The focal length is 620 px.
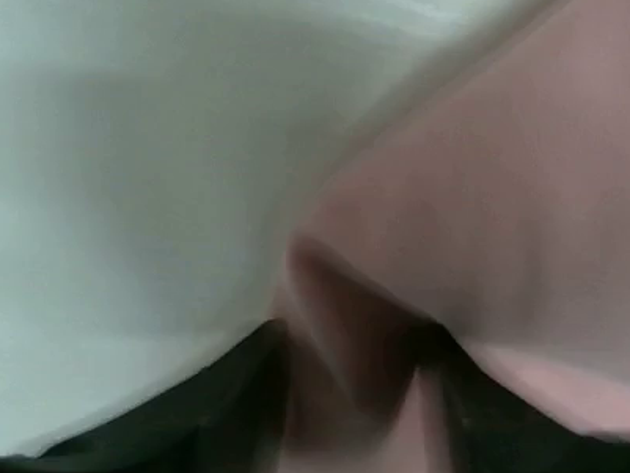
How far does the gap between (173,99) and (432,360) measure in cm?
6.7

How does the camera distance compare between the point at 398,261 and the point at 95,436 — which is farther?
the point at 398,261

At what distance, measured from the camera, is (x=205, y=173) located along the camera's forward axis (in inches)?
4.73

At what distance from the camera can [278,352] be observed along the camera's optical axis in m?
0.137

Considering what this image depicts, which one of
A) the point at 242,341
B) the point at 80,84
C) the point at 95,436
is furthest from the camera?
the point at 242,341

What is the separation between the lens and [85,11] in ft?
0.324

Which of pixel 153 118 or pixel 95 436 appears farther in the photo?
pixel 153 118

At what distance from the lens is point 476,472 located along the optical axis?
2.59 inches

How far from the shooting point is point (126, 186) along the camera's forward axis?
0.399 feet

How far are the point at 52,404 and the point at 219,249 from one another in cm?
7.7

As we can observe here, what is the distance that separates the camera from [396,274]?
0.123 m

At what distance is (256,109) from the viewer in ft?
0.365

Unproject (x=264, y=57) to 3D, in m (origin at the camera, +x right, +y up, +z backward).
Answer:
(-0.008, 0.029, -0.104)

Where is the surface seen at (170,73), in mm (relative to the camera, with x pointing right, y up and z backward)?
(-24, 27, -106)

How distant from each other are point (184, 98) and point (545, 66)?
0.061m

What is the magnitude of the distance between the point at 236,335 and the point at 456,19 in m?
0.091

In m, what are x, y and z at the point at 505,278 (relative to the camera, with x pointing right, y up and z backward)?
(0.038, -0.008, -0.120)

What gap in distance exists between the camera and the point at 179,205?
0.411 feet

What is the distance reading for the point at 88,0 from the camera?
0.321 ft

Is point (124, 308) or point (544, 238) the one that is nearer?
point (544, 238)

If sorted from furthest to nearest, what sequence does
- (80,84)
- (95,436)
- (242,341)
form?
1. (242,341)
2. (80,84)
3. (95,436)

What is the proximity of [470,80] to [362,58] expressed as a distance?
0.019 meters

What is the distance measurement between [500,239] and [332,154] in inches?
1.41
